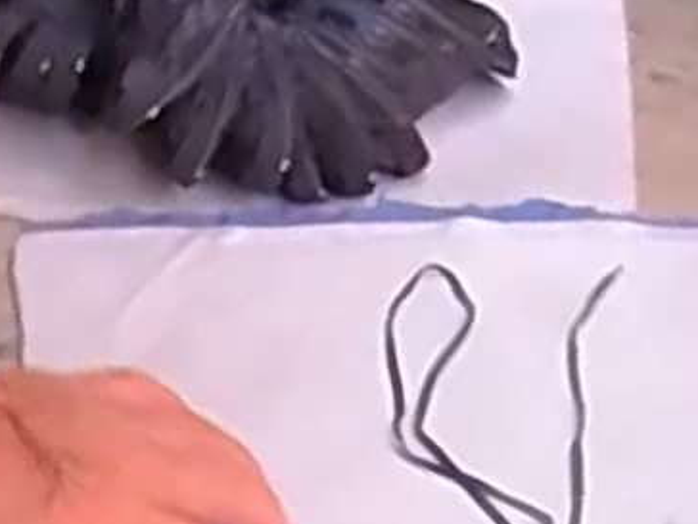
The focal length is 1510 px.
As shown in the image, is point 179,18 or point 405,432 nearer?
point 405,432

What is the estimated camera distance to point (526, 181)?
5.113 feet

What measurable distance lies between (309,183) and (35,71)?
33.5 centimetres

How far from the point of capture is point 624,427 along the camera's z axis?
1227 millimetres

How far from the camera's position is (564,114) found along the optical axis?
1.683 metres

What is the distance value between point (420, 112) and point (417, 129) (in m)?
0.018

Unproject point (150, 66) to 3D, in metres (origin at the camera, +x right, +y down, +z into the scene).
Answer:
(-0.193, -0.191, 1.469)

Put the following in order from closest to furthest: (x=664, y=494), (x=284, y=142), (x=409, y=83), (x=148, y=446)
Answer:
(x=148, y=446), (x=664, y=494), (x=284, y=142), (x=409, y=83)

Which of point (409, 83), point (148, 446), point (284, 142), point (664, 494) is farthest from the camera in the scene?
point (409, 83)

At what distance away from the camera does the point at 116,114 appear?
1.472 m

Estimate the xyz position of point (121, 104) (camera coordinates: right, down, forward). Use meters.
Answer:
(-0.220, -0.153, 1.461)

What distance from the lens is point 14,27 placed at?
1.612 m

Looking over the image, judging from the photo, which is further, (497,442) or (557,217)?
(557,217)

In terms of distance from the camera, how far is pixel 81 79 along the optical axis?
1546 mm

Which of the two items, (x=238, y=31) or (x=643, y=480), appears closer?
(x=643, y=480)

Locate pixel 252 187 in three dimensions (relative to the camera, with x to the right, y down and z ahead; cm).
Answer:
(-9.7, -7.5, 151.8)

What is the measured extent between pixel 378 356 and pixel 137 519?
1.015 metres

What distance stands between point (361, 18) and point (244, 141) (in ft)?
0.657

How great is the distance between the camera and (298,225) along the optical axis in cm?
150.6

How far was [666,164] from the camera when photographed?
1.733 metres

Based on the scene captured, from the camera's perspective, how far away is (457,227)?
1483mm

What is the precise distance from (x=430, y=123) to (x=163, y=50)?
294 millimetres

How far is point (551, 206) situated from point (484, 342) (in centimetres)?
22.6
